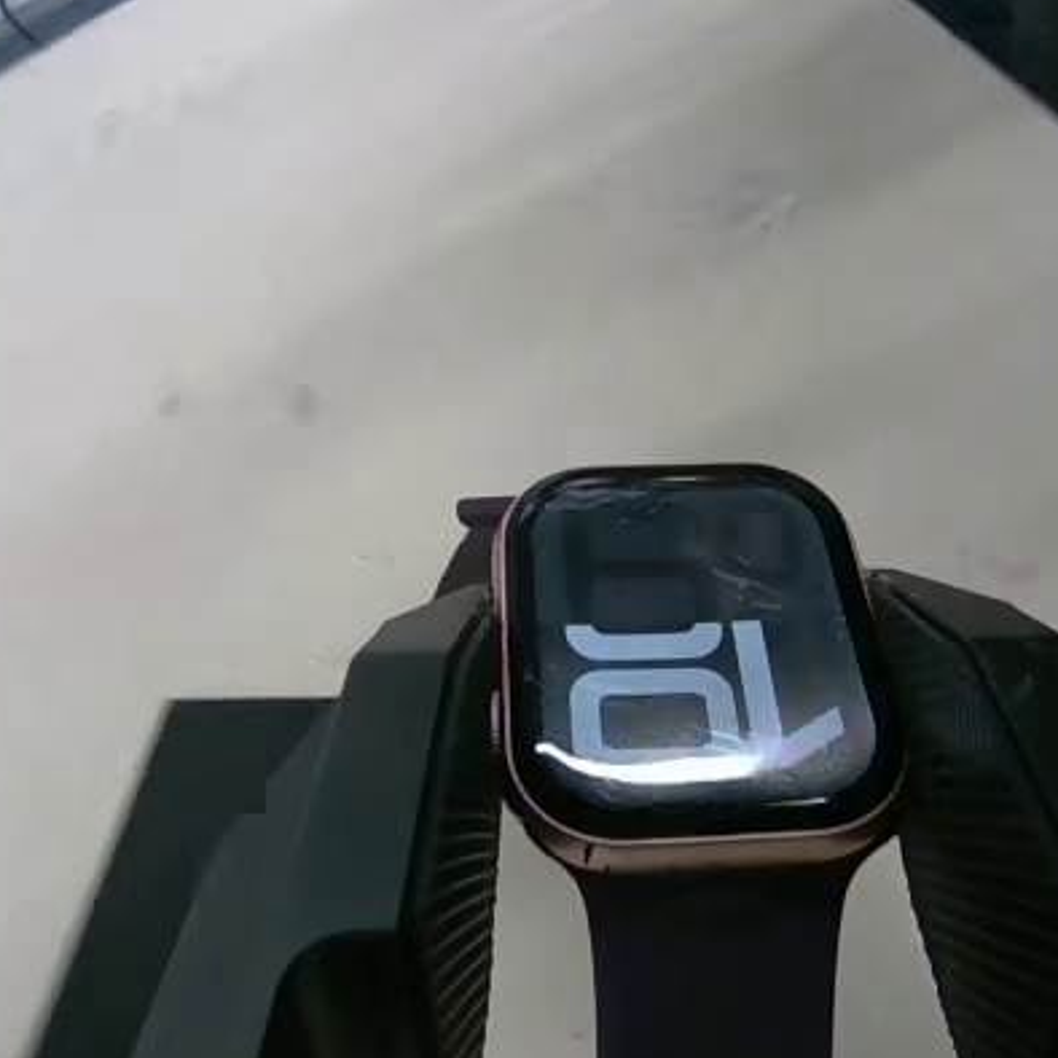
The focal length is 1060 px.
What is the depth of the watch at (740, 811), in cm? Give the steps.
True size ≈ 2.9 cm
Opposite edges: (518, 816), (891, 808)
Size in the image = √((891 − 518)² + (816 − 808)²) = 373 px
Depth = focal length × true size ÷ size in the image = 1060 × 2.9 ÷ 373 = 8.2 cm
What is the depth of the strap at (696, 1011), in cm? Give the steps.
True size ≈ 1.9 cm
Opposite edges: (597, 1011), (831, 1011)
Size in the image = 831 − 597 = 234 px
Depth = focal length × true size ÷ size in the image = 1060 × 1.9 ÷ 234 = 8.6 cm
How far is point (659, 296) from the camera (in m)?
0.280
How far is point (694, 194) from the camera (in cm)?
30.0
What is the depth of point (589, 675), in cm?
9.0
